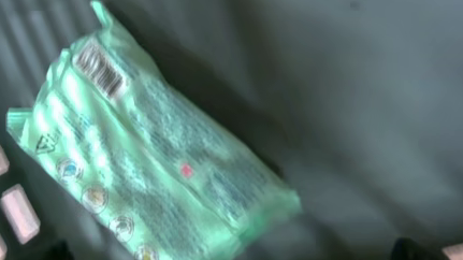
How wide is the teal pack from the gripper's point of view, in m? Reply in plain English.
To fit around the teal pack, the fingers should spread 0.072 m.

So how long's the teal pack, in m? Reply in plain English.
Taking its longest dimension, the teal pack measures about 0.127 m.

